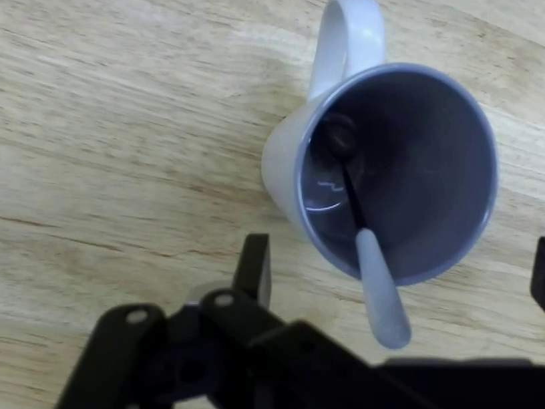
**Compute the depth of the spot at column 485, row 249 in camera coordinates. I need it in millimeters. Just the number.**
337

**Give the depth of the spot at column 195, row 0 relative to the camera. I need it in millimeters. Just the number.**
284

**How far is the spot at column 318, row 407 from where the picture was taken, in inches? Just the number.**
3.1

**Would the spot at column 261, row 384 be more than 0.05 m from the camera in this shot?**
Yes.

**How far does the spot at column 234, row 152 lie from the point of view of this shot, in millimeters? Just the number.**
298

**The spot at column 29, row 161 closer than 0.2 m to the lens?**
No.

